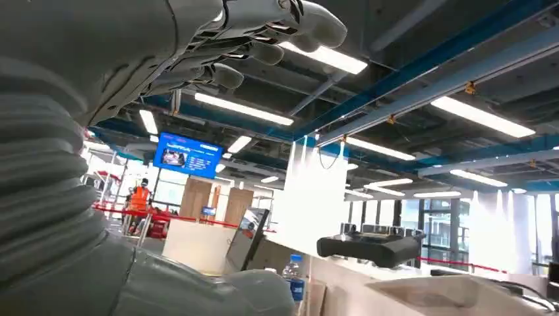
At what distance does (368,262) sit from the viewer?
1.847 ft

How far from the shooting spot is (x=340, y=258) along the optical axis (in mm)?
624

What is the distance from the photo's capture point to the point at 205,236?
1454mm

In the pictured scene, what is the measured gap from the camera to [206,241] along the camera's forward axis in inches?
57.15

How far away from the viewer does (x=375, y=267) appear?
539 millimetres

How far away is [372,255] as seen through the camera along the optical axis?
0.550m

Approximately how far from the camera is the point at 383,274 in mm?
491
